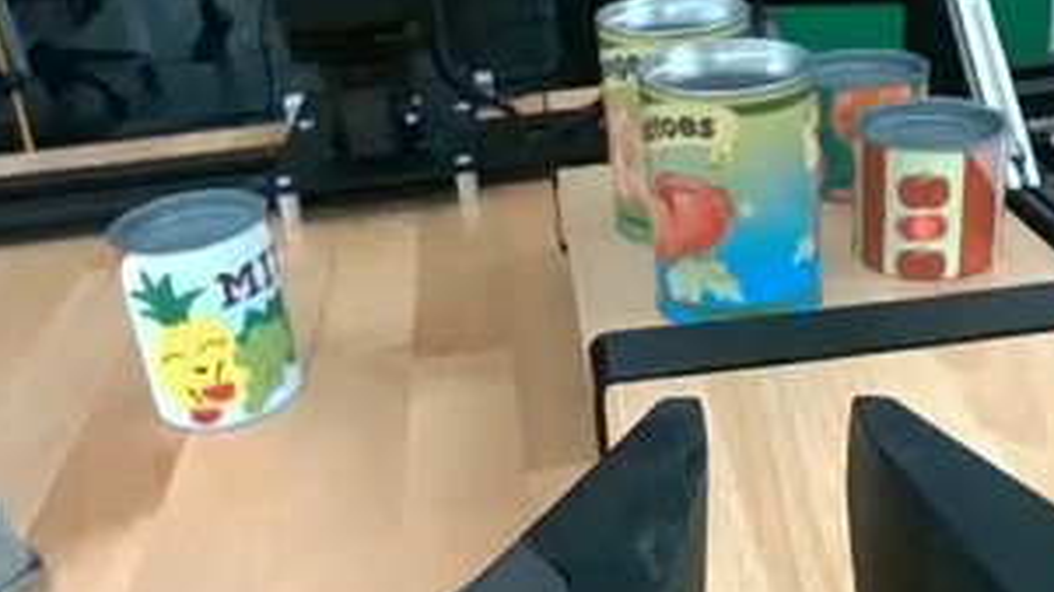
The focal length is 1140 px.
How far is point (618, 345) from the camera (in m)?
0.170
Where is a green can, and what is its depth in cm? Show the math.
Location: (730, 106)
Edge pixels: (650, 186), (821, 169)
Size in pixels = √((821 − 650)² + (186 − 169)²) = 172 px
Actual size ≈ 6.5 cm
Distance = focal length × actual size ÷ size in pixels = 1140 × 6.5 ÷ 172 = 43.1 cm
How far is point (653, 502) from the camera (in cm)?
8.0
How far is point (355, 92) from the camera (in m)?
0.681
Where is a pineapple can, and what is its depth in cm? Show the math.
Location: (201, 267)
Edge pixels: (182, 194), (231, 423)
Size in pixels = √((231 − 182)² + (423 − 194)²) = 234 px
Actual size ≈ 10.0 cm
Distance = focal length × actual size ÷ size in pixels = 1140 × 10.0 ÷ 234 = 48.7 cm
